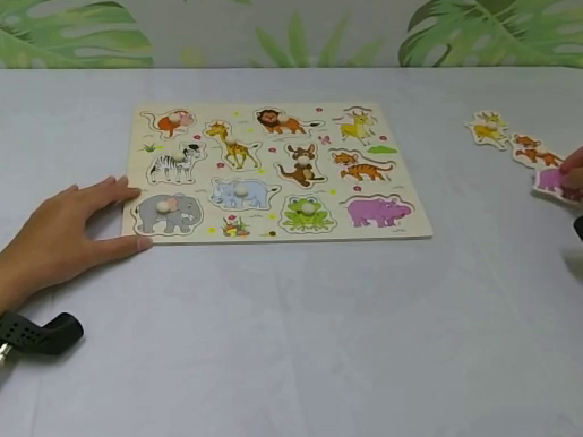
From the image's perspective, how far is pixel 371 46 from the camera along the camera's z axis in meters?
0.706

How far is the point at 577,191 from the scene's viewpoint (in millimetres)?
591

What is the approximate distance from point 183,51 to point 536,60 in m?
0.472

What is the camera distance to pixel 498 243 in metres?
0.556

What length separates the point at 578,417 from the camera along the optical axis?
1.477 ft

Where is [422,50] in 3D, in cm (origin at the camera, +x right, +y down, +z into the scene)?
(16.9, -24.4, 72.2)

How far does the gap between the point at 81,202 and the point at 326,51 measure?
0.403 meters

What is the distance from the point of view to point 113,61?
676 millimetres

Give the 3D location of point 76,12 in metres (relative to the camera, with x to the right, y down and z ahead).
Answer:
(-0.254, -0.272, 0.600)

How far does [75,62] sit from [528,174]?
1.835ft

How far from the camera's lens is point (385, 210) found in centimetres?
56.4

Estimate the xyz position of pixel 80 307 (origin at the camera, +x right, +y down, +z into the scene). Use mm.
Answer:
(-177, 83, 450)

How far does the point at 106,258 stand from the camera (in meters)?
0.465

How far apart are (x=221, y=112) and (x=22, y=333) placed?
355 millimetres

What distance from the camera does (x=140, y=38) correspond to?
2.127 feet

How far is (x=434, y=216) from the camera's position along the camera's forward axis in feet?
1.858

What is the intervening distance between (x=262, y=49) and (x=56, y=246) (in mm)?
399

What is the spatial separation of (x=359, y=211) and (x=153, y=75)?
0.341m
